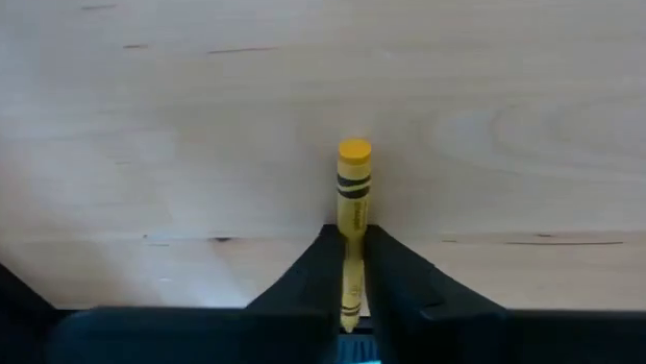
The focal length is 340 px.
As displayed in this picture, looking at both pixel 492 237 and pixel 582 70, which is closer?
pixel 582 70

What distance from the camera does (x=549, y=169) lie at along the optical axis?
3.15 inches

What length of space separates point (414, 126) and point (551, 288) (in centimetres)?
7.9

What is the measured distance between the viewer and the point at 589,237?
0.304 ft

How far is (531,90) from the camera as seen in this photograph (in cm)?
6.8

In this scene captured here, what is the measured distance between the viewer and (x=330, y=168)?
0.285ft

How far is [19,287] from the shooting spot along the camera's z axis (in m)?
0.145

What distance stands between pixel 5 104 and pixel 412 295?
4.23 inches

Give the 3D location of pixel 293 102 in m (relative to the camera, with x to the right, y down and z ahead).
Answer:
(-0.007, -0.018, 0.076)

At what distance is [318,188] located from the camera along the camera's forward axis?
0.092m

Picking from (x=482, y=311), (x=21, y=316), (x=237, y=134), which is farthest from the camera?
(x=21, y=316)

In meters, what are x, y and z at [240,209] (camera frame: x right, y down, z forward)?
(-0.025, 0.008, 0.101)

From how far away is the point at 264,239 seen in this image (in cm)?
10.8

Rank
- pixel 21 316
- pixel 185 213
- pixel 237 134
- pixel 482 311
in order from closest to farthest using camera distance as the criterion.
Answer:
pixel 482 311 → pixel 237 134 → pixel 185 213 → pixel 21 316

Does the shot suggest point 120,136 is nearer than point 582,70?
No

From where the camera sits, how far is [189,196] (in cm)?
10.0

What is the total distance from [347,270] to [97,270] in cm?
10.0

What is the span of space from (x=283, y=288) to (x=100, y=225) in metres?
0.083

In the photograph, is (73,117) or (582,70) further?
(73,117)

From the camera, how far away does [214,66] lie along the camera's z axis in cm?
7.2

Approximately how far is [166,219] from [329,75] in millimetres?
72

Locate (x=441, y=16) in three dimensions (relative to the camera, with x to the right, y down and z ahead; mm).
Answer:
(22, -30, 62)

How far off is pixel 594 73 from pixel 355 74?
0.047m
